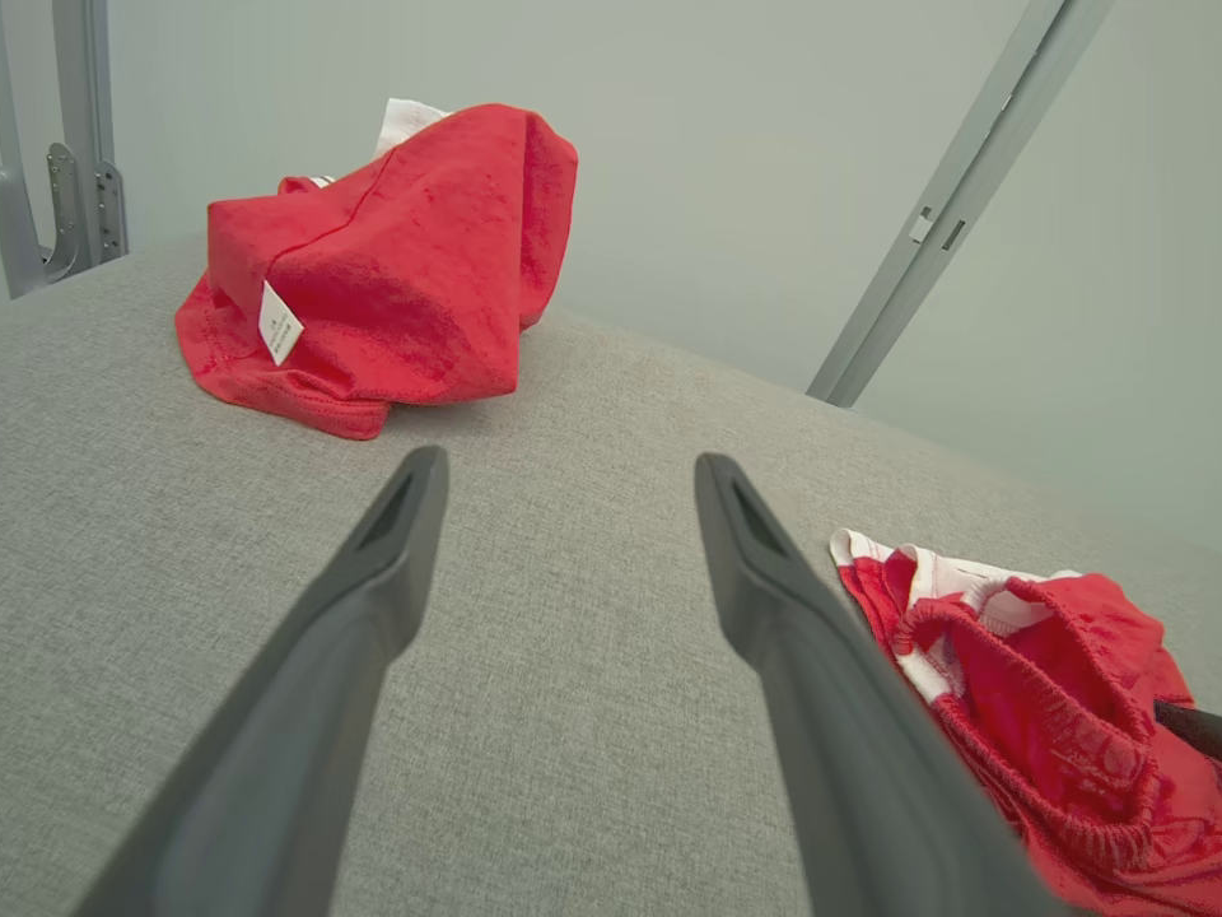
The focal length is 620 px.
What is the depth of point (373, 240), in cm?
26.4
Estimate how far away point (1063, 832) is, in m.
0.197
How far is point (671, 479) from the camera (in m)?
0.312
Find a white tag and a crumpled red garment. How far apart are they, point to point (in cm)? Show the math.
White tag: at (281, 324), depth ≈ 26.3 cm
Crumpled red garment: at (387, 268), depth ≈ 26.3 cm
Gap in the image plane ≈ 5.1 cm
Depth gap = 26.3 − 26.3 = 0.0 cm
Distance = √(gap in the image plane² + depth gap²) = √(5.1² + 0.0²) = 5.1 cm
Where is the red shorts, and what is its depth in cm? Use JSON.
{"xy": [1024, 687], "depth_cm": 21.4}
